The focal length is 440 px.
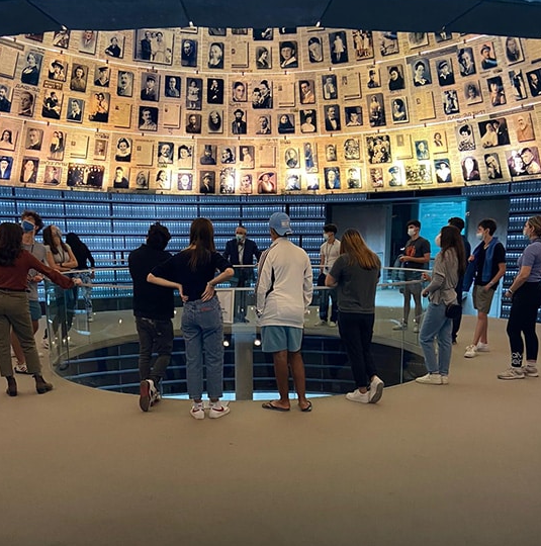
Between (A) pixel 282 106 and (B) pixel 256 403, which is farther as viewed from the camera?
(A) pixel 282 106

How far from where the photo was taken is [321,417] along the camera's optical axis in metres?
3.70

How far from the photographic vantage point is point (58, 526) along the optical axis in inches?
88.9

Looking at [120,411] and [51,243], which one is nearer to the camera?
[120,411]

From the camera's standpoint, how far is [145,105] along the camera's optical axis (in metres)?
10.3

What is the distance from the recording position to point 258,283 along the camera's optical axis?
142 inches

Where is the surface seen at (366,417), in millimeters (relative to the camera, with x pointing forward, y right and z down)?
(3736, 798, 1197)

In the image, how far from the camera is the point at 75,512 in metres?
2.38

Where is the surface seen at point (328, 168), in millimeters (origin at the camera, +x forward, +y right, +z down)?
(10979, 1429, -2605)

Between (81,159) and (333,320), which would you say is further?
(81,159)

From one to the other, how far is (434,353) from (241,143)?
7974mm

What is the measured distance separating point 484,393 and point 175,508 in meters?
3.20

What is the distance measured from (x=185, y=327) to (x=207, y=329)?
0.60 feet

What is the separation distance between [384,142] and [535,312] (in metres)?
6.98

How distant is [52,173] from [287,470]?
29.3ft

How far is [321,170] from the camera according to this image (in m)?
11.0

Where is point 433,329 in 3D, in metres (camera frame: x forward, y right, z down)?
(4.38, 1.59, 0.55)

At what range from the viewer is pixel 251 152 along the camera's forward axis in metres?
11.1

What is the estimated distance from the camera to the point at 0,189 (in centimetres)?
868

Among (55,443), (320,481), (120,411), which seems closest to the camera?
(320,481)

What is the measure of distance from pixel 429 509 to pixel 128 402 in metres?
2.70

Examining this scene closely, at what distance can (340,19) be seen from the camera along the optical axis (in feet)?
6.63

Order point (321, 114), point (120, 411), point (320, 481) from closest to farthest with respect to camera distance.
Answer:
point (320, 481) → point (120, 411) → point (321, 114)
